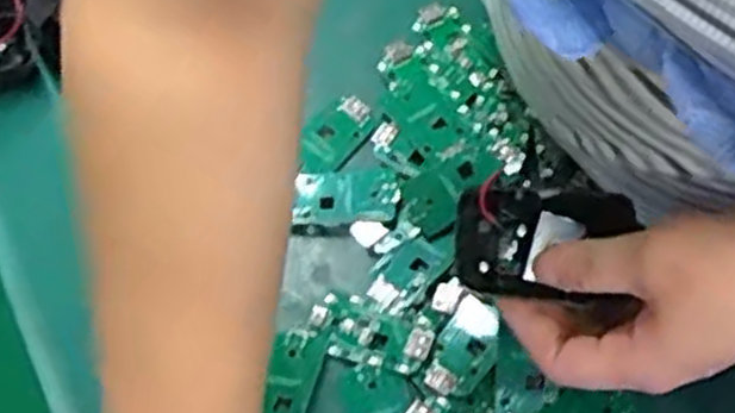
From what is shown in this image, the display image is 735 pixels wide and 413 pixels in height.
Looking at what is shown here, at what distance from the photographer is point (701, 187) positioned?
347 mm

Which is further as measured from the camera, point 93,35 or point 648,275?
point 648,275

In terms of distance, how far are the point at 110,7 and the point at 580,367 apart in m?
0.203

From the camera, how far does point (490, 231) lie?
362 mm

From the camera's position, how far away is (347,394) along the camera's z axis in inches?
17.39

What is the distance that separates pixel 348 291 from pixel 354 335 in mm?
25

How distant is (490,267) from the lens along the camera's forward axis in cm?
35.6

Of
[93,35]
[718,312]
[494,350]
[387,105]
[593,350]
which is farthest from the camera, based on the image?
[387,105]

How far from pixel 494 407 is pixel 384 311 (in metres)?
0.073

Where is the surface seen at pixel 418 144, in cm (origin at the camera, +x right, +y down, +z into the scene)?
(2.9, -3.4, 49.6)

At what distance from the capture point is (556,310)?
351 millimetres

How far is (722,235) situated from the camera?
0.957 ft

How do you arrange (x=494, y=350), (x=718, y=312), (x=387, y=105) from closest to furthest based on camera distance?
(x=718, y=312), (x=494, y=350), (x=387, y=105)

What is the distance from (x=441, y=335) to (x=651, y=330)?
0.497ft

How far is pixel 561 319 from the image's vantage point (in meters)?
0.350

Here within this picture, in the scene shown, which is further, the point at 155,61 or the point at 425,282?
the point at 425,282

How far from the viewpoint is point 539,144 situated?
49.8 centimetres

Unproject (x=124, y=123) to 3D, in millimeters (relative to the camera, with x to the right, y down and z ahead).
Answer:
(-67, -23, 263)

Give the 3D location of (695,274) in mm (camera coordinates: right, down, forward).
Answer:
(107, 22, 293)

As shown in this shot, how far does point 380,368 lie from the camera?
443mm

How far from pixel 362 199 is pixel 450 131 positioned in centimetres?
6.1

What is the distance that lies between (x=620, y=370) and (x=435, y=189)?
7.14 inches
